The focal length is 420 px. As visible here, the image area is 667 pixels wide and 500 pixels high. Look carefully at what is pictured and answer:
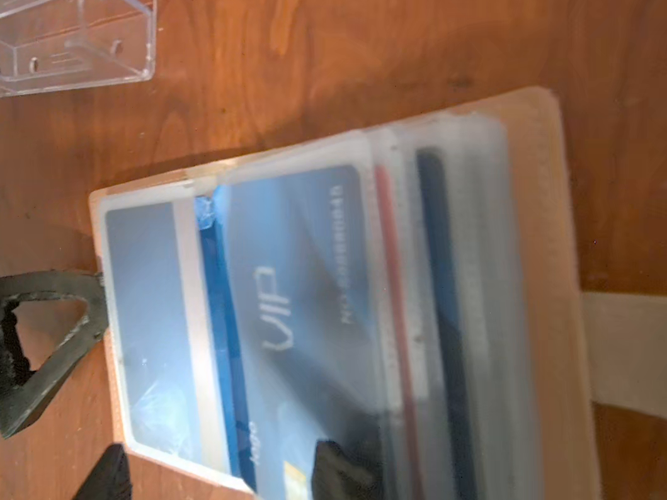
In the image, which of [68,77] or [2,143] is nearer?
[68,77]

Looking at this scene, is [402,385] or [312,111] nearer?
[402,385]

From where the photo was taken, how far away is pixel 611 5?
9.5 centimetres

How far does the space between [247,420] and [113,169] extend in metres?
0.108

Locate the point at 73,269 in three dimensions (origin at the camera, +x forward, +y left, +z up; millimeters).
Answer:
(173, 119, -9)

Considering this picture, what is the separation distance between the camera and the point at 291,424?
98mm

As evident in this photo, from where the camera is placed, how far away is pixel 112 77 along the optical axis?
149 mm

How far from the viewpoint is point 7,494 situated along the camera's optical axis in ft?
0.747

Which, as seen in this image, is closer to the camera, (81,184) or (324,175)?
(324,175)

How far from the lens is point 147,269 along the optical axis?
13.1cm

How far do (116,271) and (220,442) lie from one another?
65 mm

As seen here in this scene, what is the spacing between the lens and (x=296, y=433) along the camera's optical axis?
3.84 inches

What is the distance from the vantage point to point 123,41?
0.144m

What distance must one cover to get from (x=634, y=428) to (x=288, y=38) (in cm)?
11.5

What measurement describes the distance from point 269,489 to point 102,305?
0.312 ft

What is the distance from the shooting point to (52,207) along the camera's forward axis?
0.577 ft

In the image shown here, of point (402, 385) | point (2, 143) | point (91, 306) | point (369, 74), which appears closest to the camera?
point (402, 385)

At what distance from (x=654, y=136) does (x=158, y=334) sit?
12.8 centimetres

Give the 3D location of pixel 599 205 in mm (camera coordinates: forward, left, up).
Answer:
(100, -51, 9)

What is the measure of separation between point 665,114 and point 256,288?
0.085m

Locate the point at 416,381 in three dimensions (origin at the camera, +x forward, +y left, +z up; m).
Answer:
(0.093, -0.015, -0.024)

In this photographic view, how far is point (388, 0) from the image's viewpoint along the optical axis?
0.109m

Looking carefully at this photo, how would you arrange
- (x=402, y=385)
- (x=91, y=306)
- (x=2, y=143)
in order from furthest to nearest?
(x=2, y=143) > (x=91, y=306) > (x=402, y=385)
